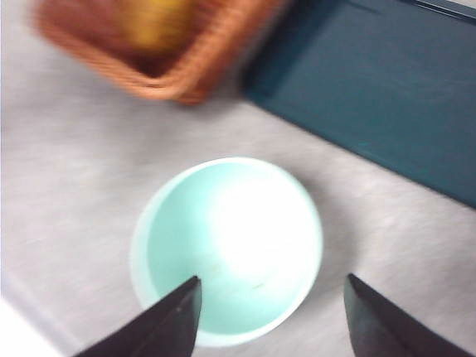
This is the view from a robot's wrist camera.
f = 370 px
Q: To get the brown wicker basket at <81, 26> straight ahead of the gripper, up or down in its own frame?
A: You'd move up.
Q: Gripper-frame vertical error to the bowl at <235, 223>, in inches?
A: It's 2.2 inches down in the gripper's frame.
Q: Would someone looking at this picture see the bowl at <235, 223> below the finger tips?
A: No.
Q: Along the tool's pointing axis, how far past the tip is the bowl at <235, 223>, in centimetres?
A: 16.8 centimetres forward.
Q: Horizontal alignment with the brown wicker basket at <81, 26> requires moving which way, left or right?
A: Left, judging by the image.
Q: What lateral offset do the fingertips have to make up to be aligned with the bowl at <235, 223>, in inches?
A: About 1.2 inches left, I think.
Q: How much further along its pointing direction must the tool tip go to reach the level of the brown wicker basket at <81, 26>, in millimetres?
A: Looks like 305 millimetres.
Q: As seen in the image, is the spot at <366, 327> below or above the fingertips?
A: In the image, the spot at <366, 327> is below the fingertips.
